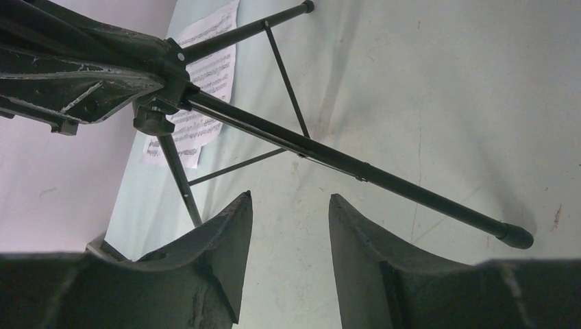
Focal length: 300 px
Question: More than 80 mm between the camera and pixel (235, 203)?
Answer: Yes

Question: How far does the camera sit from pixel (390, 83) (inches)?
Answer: Roughly 14.2 in

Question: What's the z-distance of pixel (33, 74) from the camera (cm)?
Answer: Roughly 18.1 cm

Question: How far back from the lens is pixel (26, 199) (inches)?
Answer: Roughly 24.9 in

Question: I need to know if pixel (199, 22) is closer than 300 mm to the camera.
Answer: No

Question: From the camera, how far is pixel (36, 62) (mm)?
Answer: Roughly 177 mm

